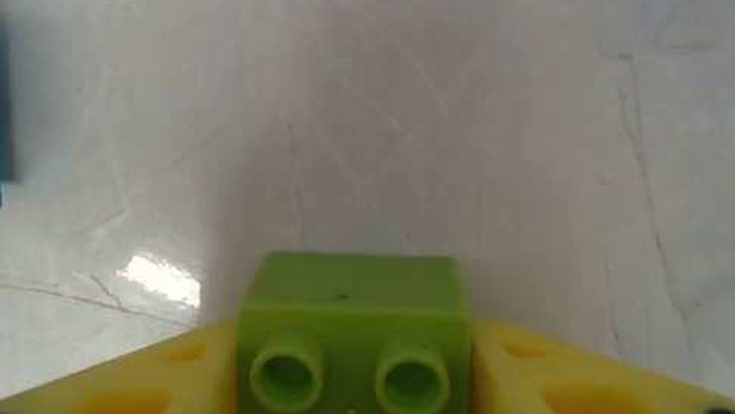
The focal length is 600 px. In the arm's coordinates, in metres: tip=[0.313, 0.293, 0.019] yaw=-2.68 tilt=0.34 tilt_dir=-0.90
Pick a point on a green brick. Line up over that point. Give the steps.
Green brick: at (353, 343)
Where the gripper would land: (354, 351)
Gap right in the image ≈ 0.002 m
Gap up in the image ≈ 0.008 m
Image right, in the arm's axes = (cos(yaw), sin(yaw)) = (cos(-2.68), sin(-2.68)) = (-0.895, -0.445)
Image up, in the arm's axes = (-sin(yaw), cos(yaw)) = (0.445, -0.895)
Move = gap right × image right + gap up × image up = 0.002 × (-0.895, -0.445) + 0.008 × (0.445, -0.895) = (0.002, -0.008) m
Goal = tip + move = (0.313, 0.293) + (0.002, -0.008) = (0.315, 0.285) m
Length of the move = √(0.002² + (-0.008)²) = 0.008 m
Lined up to begin with (within 0.02 m)? 0.008 < 0.02, so yes
